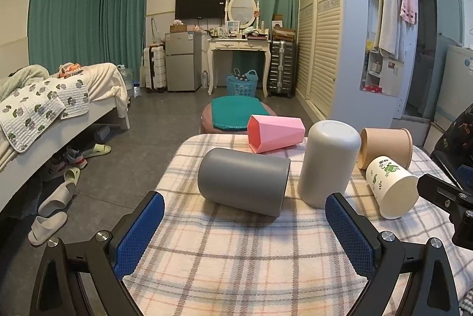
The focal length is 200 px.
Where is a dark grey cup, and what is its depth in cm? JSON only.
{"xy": [243, 181], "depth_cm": 21.0}
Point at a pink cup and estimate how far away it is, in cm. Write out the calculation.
Pixel: (274, 137)
Edge pixels: (276, 116), (276, 150)
Size in the image = 150 - 116 = 34 px
Actual size: about 6.0 cm
Depth = focal length * actual size / size in the image = 200 * 6.0 / 34 = 35.3 cm
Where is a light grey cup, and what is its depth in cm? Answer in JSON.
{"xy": [326, 165], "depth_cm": 21.7}
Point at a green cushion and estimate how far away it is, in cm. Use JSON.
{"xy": [235, 116], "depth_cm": 63.2}
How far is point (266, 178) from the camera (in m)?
0.205
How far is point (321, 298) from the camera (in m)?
0.133
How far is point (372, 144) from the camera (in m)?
0.278
